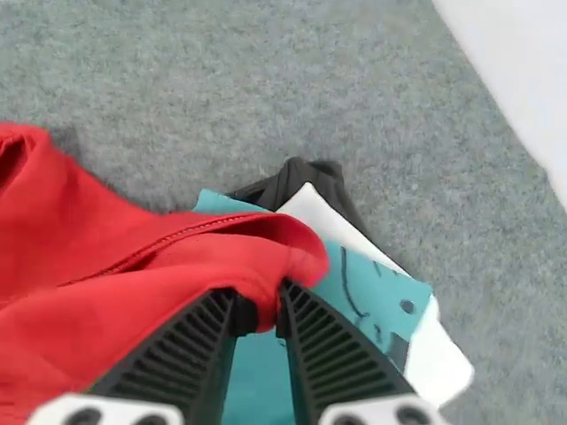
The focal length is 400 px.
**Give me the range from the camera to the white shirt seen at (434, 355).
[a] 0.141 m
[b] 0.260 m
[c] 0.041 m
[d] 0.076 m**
b

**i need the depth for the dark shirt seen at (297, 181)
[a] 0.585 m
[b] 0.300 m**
b

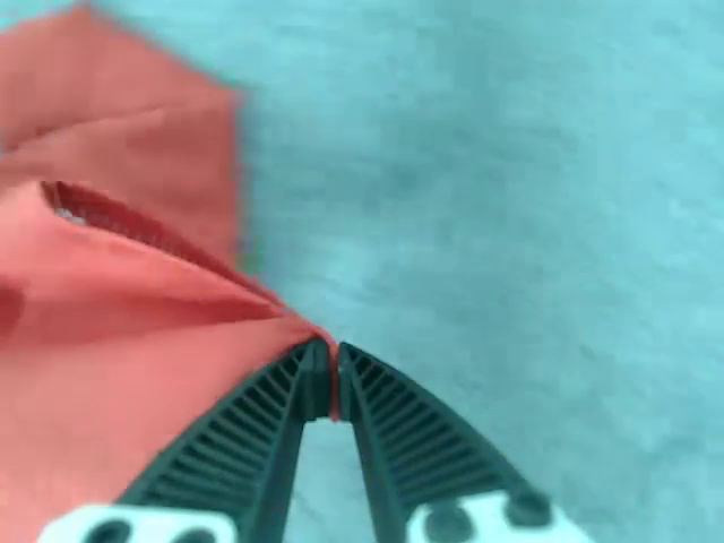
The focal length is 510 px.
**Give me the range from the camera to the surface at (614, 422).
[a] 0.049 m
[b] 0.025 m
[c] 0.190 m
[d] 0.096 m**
c

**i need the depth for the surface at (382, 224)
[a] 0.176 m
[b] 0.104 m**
a

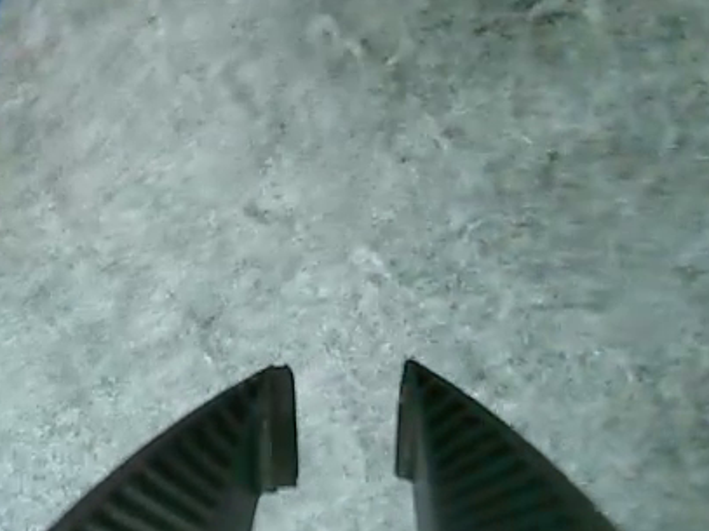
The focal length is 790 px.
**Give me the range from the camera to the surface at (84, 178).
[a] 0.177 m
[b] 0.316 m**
a

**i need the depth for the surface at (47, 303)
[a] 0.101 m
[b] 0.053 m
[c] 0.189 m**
c

